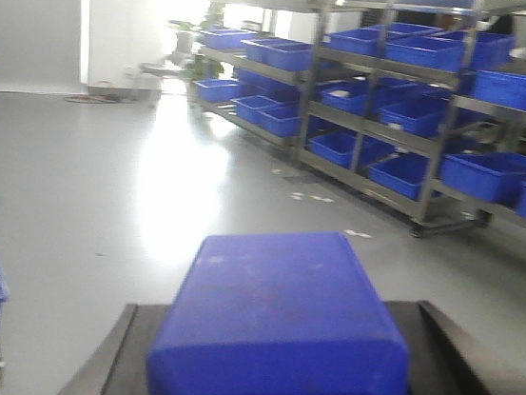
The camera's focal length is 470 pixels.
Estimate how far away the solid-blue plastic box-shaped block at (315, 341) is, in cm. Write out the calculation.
Actual size: about 4.0 cm
Opposite edges: (154, 341), (403, 341)
Size in the image = 403 - 154 = 249 px
Distance = focal length * actual size / size in the image = 470 * 4.0 / 249 = 7.6 cm
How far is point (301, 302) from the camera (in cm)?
8.8
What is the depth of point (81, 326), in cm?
169.9
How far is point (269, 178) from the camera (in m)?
3.272
